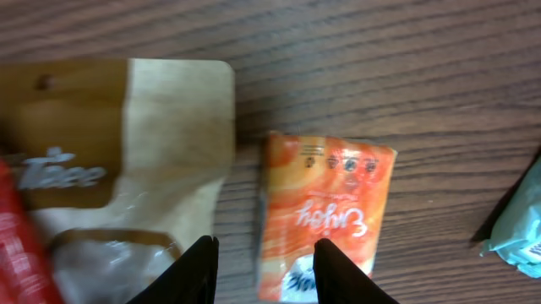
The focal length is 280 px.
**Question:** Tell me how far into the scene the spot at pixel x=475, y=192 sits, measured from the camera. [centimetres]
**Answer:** Roughly 14.5 centimetres.

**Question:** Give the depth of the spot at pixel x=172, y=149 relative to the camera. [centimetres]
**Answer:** It's roughly 11.6 centimetres from the lens.

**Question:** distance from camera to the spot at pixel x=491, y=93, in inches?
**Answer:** 5.4 inches, roughly.

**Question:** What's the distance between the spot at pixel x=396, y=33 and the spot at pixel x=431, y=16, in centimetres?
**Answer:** I'd say 1.8 centimetres.

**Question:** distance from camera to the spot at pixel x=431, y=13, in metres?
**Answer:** Around 0.128 metres.

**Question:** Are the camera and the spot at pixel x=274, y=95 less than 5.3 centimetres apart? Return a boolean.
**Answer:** False

